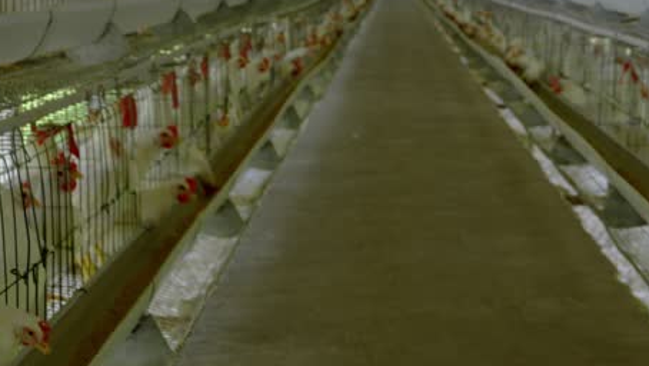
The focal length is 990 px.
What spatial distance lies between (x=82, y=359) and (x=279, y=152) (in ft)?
12.8

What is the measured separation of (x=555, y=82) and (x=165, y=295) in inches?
141

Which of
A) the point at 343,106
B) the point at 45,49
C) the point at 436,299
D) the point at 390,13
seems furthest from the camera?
the point at 390,13

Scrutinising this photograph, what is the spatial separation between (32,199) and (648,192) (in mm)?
2233

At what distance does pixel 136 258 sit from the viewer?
3.02 metres

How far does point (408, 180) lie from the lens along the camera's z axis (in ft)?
17.1

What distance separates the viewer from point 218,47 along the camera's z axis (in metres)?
5.36

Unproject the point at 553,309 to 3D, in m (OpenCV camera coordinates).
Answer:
(0.77, 0.42, 3.29)

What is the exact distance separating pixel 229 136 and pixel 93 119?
6.63 ft

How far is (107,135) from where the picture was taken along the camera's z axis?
322 cm

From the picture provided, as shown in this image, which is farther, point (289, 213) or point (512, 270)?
point (289, 213)

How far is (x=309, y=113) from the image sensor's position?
7.53 meters

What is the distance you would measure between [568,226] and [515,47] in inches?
145

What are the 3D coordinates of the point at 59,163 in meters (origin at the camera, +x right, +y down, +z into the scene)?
(-0.71, -0.05, 2.68)

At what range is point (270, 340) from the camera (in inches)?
121

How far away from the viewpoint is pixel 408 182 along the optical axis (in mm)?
5179

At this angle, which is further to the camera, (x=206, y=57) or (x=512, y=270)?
(x=206, y=57)

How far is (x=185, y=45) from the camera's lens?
3927 mm

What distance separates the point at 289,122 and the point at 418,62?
4.48 metres

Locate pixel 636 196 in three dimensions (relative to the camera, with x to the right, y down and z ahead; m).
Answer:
(1.13, 0.05, 3.55)

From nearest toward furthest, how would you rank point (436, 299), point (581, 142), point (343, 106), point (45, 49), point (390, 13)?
point (45, 49), point (436, 299), point (581, 142), point (343, 106), point (390, 13)

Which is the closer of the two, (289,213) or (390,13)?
(289,213)

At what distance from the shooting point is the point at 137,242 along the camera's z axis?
3182mm
